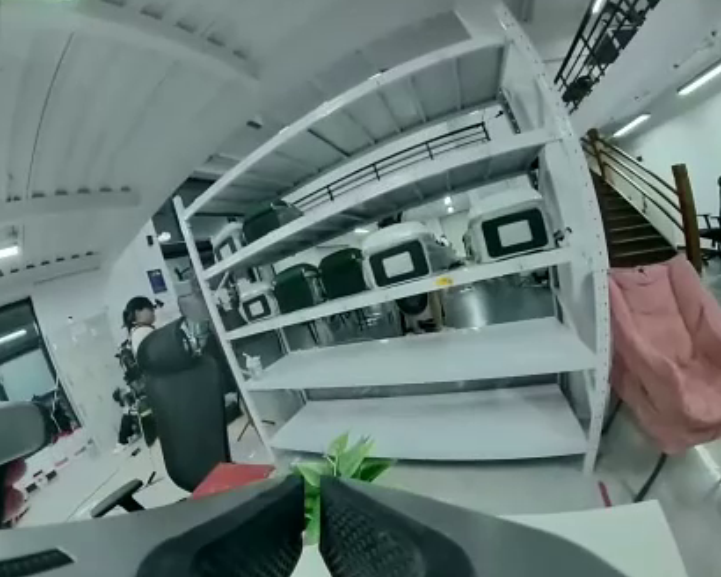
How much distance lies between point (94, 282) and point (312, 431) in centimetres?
415.1

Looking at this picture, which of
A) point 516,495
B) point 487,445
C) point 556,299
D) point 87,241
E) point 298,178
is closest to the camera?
point 516,495

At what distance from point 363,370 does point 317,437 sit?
2.274ft

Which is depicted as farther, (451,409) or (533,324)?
(451,409)

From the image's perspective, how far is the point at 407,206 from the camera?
161.1 centimetres

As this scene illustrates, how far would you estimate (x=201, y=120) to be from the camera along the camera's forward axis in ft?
6.328

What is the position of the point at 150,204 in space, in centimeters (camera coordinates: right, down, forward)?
(-237.2, -110.7, 254.2)

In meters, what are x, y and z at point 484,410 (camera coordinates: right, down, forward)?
(0.777, 0.701, 1.460)

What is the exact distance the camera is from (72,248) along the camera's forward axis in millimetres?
2358

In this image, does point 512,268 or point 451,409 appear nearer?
point 512,268

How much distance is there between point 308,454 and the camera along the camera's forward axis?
64.19 inches

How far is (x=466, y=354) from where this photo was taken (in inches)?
50.12

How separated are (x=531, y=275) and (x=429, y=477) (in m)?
3.749

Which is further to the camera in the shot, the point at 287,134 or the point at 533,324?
the point at 533,324

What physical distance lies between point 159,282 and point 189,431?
4.558m

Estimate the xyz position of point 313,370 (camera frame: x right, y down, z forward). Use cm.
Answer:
(-29.0, 51.7, 160.9)

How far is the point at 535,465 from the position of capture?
1.074 metres

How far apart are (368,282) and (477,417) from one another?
103.8cm

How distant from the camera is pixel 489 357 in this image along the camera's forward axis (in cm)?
117.7

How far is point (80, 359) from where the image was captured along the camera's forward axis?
2.249 meters

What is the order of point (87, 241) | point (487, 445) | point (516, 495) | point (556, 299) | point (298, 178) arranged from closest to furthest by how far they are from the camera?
point (516, 495) → point (487, 445) → point (556, 299) → point (298, 178) → point (87, 241)

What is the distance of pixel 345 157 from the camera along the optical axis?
1.690m

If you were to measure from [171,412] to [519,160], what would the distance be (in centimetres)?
179.9
